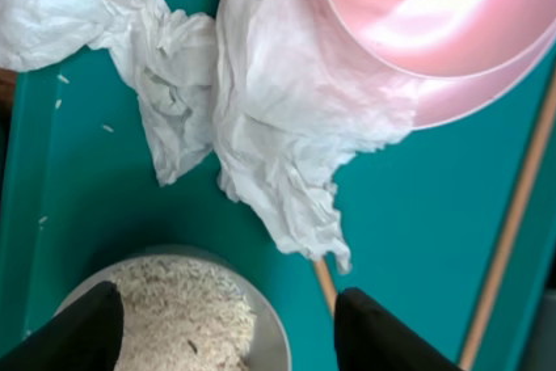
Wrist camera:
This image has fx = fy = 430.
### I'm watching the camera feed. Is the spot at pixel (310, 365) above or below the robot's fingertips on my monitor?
Below

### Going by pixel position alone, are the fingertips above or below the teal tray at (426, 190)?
Below

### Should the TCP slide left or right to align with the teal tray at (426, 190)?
Right

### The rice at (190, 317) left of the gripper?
Yes

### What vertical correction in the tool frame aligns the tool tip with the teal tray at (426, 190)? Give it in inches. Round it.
Down: 2in

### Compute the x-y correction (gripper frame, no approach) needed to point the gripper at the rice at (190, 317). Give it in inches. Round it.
Left: 1in; down: 5in

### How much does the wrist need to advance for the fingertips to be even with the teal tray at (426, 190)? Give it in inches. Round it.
Roughly 6in

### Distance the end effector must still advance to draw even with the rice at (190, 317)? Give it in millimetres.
Roughly 103mm

